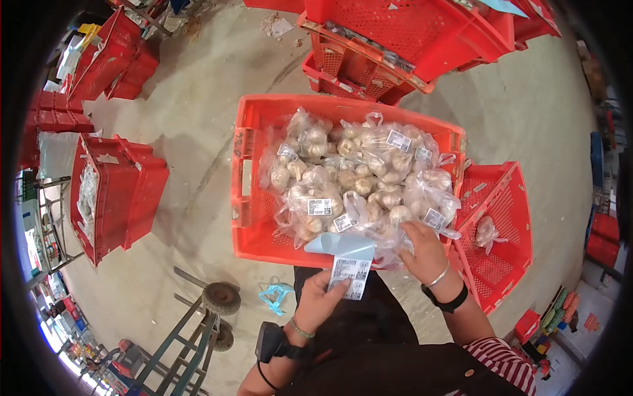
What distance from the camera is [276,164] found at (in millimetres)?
502

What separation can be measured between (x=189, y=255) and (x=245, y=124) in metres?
1.082

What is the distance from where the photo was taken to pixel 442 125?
0.451 meters

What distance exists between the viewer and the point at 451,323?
0.921 feet

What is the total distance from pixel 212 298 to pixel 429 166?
122.3cm

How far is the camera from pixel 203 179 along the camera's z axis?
3.294ft

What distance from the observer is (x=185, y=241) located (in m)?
1.051

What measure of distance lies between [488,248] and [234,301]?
1429 millimetres

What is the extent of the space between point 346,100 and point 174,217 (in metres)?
1.169

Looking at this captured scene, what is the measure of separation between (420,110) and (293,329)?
1.186 m

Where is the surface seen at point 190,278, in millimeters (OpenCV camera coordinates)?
(-936, 550, 1112)

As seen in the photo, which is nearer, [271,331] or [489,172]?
[271,331]

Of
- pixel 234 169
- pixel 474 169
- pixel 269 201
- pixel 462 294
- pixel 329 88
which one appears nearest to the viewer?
pixel 462 294

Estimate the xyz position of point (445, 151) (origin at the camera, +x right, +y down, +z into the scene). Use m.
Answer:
(0.358, -0.144, 0.508)

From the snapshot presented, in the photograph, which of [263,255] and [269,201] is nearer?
[263,255]

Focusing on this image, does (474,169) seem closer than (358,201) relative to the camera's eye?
No

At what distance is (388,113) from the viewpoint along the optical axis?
46.4 cm

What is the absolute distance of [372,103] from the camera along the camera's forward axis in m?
0.432

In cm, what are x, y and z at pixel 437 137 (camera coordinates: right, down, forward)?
(35.1, -19.1, 53.4)

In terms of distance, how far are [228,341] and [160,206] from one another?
1020 millimetres

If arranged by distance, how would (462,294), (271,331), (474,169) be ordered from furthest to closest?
(474,169)
(462,294)
(271,331)

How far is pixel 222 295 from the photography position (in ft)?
3.309

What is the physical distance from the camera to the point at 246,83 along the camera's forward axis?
3.079ft
